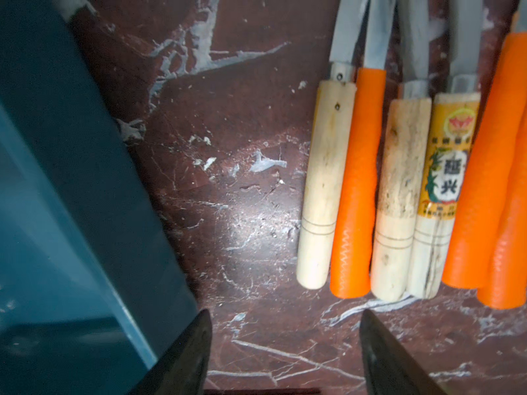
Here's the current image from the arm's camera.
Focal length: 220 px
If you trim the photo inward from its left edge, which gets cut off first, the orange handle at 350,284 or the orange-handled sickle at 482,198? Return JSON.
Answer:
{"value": "the orange handle"}
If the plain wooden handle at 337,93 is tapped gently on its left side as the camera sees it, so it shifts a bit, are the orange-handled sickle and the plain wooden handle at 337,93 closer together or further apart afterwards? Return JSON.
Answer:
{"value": "closer together"}
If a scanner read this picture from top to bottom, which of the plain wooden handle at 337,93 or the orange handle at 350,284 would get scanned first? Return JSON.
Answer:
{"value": "the plain wooden handle"}
